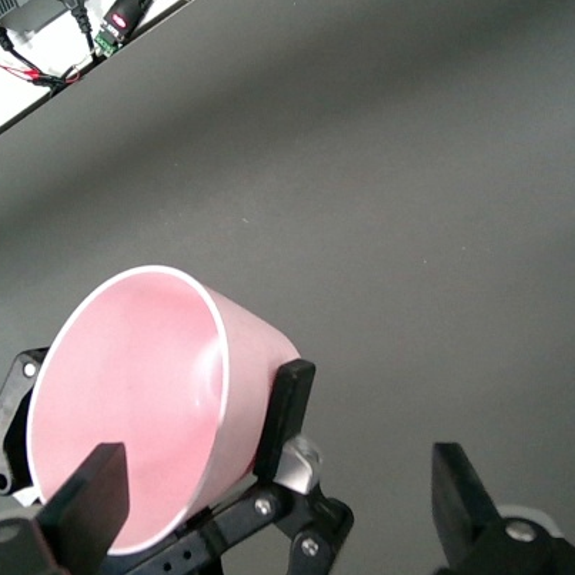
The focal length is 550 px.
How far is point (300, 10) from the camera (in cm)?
58.5
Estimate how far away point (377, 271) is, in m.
0.61
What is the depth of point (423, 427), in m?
0.62
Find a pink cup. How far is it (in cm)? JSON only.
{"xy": [160, 367], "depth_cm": 20.7}
